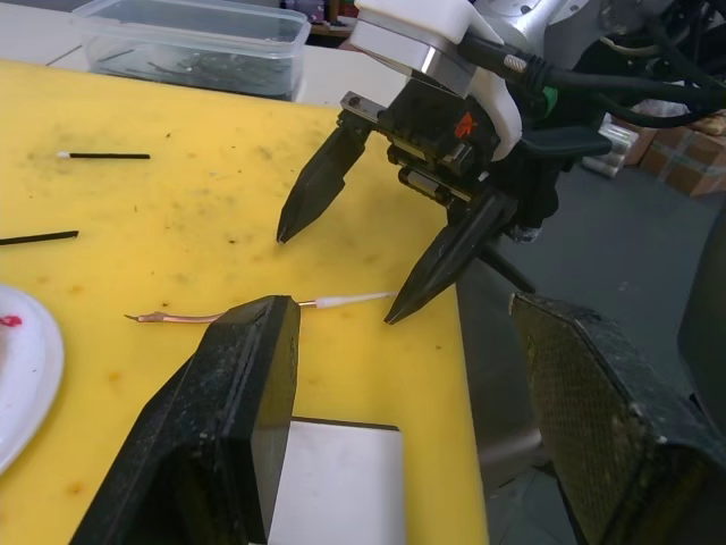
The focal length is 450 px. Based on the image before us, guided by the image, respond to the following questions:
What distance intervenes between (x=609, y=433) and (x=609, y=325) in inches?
0.74

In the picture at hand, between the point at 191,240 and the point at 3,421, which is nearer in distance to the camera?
the point at 3,421

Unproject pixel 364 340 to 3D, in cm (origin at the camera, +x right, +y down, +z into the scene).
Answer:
(-0.1, 2.9, 19.8)

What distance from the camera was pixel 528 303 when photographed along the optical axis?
9.3 cm

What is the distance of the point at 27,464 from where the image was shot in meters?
0.141

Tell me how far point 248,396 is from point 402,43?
133 millimetres

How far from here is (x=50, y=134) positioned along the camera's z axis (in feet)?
0.985

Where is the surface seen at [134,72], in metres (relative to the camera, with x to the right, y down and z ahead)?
(-0.221, -0.194, 0.419)

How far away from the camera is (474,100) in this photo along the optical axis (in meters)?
0.189

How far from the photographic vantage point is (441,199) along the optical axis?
0.229 m

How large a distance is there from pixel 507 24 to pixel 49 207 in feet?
0.824

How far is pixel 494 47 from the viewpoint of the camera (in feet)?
0.477

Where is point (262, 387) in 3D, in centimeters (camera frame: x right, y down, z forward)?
(-1.4, 1.6, 6.2)

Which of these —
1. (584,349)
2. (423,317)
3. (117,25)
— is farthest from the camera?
(117,25)

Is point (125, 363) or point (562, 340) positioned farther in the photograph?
point (125, 363)

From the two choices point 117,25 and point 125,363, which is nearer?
point 125,363

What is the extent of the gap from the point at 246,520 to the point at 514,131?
18.9cm

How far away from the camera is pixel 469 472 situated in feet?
0.523

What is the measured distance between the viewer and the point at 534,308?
0.089m

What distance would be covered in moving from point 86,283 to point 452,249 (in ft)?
0.546

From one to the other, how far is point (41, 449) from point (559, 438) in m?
0.159

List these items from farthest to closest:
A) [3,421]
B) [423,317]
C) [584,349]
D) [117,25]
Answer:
1. [117,25]
2. [423,317]
3. [3,421]
4. [584,349]

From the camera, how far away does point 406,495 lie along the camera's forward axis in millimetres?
150
